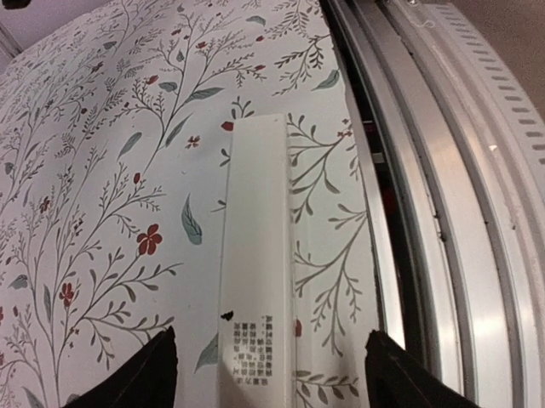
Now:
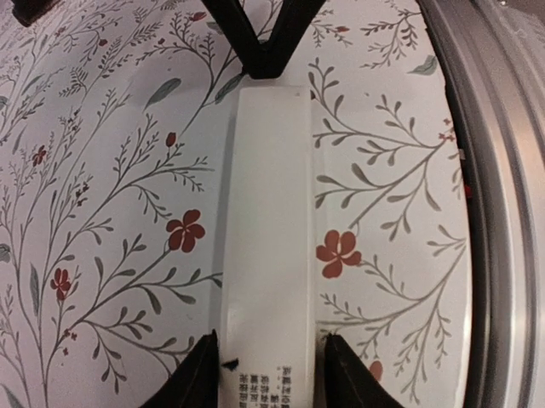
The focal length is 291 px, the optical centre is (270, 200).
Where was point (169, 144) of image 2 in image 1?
[135, 182]
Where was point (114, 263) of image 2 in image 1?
[103, 271]
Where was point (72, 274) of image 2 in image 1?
[74, 285]
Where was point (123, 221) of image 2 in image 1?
[108, 240]
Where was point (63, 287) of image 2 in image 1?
[68, 296]
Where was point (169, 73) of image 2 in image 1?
[133, 129]
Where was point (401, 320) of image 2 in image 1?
[311, 283]
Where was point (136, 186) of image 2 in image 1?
[115, 215]
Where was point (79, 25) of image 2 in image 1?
[64, 97]
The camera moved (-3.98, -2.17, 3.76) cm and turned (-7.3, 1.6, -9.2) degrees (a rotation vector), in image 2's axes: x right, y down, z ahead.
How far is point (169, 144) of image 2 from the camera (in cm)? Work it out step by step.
Same point in image 1: (135, 182)
Lens distortion: too large to triangulate
Estimated depth ≈ 13.4 cm
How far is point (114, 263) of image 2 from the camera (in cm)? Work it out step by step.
Same point in image 1: (103, 271)
Lens distortion: too large to triangulate
Estimated depth ≈ 11.6 cm
